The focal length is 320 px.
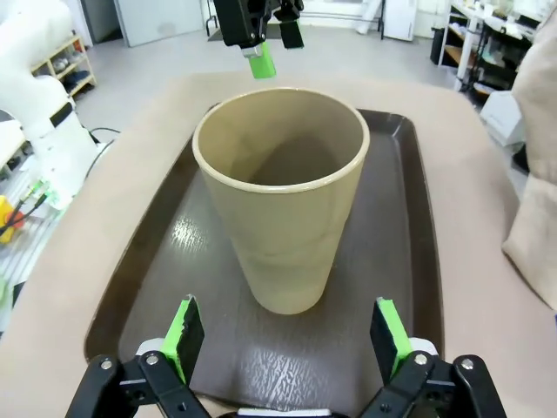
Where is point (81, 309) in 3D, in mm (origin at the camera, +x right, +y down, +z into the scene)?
(-204, 95, 266)

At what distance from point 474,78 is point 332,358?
267.1cm

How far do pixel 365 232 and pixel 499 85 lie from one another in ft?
8.582

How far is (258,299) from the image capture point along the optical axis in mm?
256

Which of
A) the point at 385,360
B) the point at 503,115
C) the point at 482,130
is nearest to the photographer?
the point at 385,360

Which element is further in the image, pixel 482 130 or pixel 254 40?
pixel 482 130

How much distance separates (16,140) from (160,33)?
3.497 m

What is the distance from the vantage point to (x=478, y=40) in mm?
1820

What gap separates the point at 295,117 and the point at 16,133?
967 mm

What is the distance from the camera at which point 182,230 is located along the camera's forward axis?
32.1 centimetres

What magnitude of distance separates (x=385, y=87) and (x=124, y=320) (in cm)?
53.5

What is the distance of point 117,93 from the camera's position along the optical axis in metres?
2.481

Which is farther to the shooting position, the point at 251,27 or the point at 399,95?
the point at 399,95

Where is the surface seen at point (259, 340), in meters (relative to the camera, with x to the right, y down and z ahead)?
(-0.018, 0.102, 0.244)

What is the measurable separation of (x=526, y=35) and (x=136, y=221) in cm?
264.9

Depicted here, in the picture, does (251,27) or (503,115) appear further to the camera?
(503,115)

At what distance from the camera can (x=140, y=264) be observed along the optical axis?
0.936 feet

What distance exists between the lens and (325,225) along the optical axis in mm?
155

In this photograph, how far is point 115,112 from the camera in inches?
88.54

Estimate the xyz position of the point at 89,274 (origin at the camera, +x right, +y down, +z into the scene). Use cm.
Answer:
(-20.8, 6.4, 29.3)

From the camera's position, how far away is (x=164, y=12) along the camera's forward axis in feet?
10.318

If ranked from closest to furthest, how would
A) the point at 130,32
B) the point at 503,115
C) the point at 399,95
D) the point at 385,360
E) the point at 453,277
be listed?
the point at 385,360, the point at 453,277, the point at 399,95, the point at 503,115, the point at 130,32

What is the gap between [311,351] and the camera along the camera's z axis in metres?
0.236
